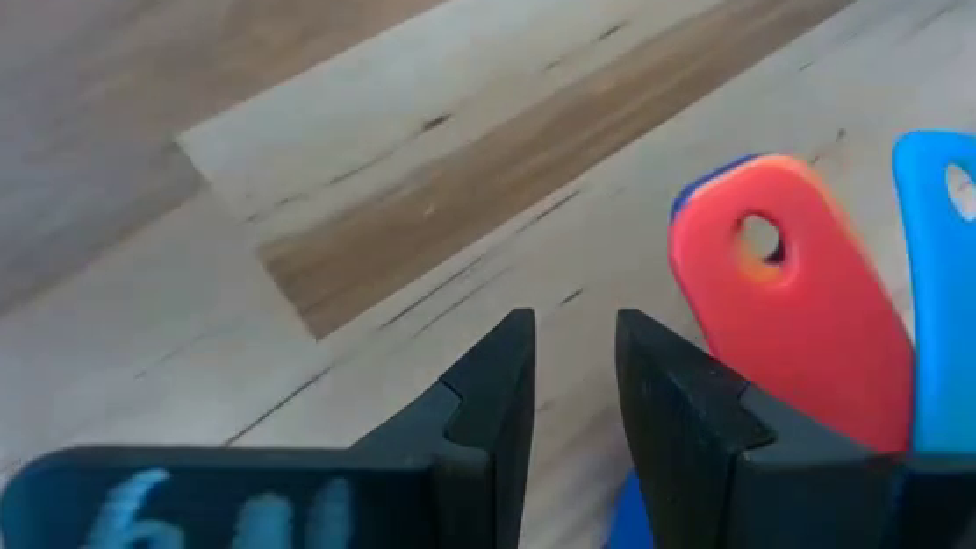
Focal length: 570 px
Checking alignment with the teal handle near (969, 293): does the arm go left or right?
right
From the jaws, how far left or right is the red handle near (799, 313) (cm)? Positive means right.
+3.2
